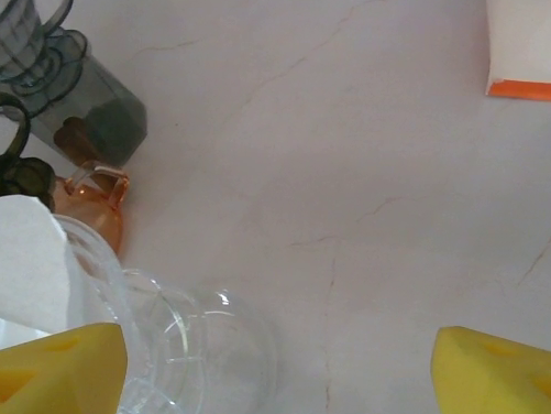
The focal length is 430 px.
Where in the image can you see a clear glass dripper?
(187, 369)

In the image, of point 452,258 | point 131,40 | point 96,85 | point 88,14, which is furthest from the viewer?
point 88,14

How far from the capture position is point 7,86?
0.994 feet

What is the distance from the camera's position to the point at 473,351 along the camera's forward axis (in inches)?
3.07

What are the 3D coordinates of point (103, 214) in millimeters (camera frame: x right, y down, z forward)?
(-149, 6, 375)

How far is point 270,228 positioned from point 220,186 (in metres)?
0.06

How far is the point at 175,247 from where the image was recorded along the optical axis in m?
0.36

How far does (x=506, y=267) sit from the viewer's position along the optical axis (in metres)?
0.29

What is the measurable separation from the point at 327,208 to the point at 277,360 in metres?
0.12

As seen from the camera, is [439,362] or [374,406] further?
[374,406]

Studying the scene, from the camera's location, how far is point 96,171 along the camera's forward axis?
1.084 feet

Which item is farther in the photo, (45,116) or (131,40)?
(131,40)

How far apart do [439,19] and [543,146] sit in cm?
15.0

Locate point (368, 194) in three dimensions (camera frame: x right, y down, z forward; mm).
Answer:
(73, -10, 337)

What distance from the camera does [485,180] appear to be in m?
0.32

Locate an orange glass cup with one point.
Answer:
(94, 204)

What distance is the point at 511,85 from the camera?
32.9 centimetres

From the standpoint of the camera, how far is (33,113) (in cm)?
32.7

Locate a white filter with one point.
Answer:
(0,259)

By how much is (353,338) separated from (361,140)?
157 mm
